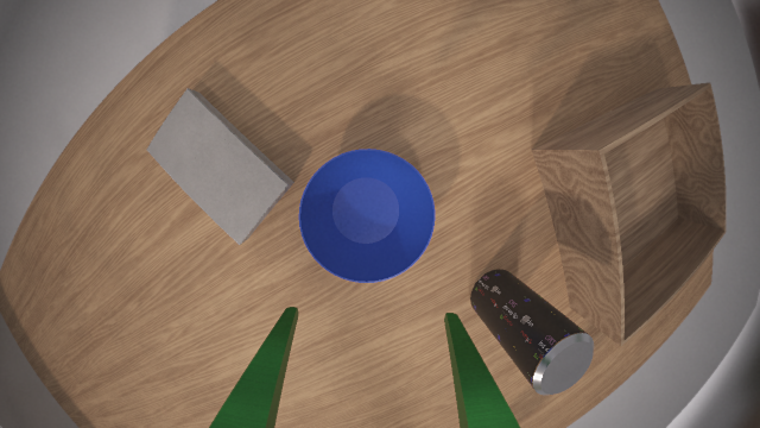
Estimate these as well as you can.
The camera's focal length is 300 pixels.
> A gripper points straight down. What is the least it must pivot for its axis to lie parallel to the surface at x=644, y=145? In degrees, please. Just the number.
90
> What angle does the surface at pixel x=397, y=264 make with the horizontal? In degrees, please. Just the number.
61
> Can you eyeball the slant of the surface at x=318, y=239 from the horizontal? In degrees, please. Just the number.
57
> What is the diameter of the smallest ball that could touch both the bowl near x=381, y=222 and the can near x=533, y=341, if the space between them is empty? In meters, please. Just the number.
0.08
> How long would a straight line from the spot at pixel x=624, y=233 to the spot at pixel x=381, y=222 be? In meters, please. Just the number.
0.30
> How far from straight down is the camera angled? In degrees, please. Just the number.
12
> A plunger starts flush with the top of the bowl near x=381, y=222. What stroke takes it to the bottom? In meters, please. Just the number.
0.03
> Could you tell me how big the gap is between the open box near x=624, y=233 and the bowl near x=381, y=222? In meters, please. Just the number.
0.12
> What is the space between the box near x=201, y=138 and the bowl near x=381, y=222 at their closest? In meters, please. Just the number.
0.02
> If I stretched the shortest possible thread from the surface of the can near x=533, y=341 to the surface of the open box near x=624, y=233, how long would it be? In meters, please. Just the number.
0.06
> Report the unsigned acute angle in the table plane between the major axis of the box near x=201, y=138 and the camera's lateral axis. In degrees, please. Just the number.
43
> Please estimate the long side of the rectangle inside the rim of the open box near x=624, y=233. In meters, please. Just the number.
0.24
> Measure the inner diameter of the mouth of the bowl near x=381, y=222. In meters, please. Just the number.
0.10
